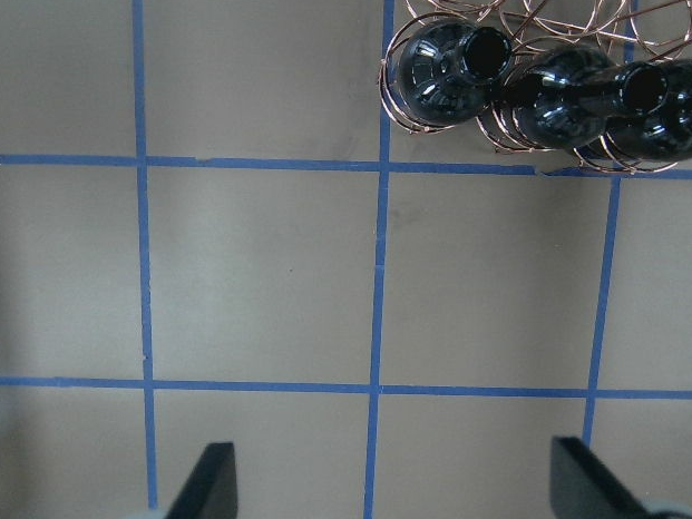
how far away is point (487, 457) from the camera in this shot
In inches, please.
22.6
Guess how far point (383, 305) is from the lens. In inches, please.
21.4
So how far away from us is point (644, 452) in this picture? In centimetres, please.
57.2
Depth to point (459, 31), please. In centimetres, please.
33.5
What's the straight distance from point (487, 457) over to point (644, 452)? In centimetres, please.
17.6
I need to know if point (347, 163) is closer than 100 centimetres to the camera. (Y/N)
Y.
